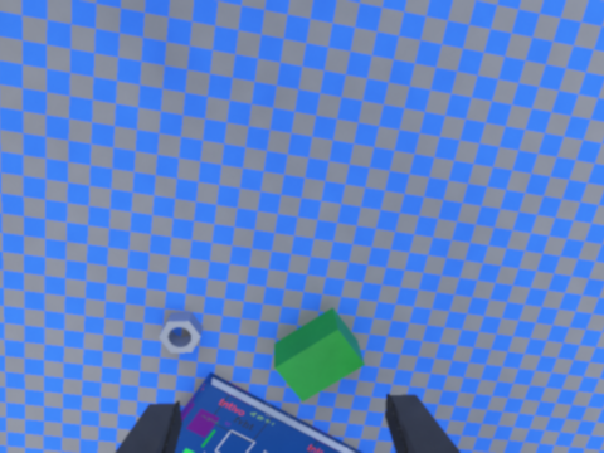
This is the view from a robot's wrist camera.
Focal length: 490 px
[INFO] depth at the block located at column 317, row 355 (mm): 252
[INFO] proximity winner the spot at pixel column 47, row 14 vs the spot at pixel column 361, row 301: spot at pixel column 47, row 14
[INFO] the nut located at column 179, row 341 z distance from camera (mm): 266
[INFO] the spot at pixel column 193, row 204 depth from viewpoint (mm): 247
